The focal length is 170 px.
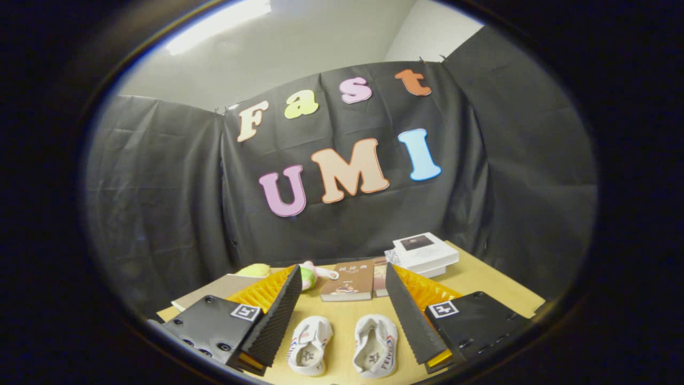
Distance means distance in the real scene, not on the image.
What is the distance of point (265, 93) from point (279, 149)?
2.030ft

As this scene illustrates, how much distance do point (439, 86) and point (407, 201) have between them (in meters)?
0.922

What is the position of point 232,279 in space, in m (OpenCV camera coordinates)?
(-0.353, 0.289, 0.407)

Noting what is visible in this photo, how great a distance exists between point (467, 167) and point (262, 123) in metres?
1.356

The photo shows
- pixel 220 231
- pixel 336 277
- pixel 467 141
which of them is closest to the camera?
pixel 336 277

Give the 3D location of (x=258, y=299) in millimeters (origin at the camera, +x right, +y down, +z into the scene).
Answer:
(-53, 70, 80)

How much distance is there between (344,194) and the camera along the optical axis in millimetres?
966

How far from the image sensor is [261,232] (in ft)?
3.446

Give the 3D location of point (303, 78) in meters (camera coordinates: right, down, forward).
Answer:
(-0.310, -1.023, 0.975)

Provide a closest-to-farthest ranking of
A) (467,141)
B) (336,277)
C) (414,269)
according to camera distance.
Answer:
(414,269) → (336,277) → (467,141)

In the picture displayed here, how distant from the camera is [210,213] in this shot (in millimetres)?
902

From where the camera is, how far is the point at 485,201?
30.57 inches

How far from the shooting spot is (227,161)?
103.2 cm

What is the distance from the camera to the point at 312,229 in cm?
101.4

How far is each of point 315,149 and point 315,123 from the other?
0.198 meters

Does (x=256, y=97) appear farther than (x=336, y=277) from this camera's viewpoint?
Yes

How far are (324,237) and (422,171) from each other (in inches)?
27.58

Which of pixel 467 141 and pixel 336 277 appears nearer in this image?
pixel 336 277

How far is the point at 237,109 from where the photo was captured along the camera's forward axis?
1.053m

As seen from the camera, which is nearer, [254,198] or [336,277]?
[336,277]

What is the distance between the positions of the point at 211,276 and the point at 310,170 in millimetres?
1011

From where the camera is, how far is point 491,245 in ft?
2.494

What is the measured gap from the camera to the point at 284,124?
1.006m
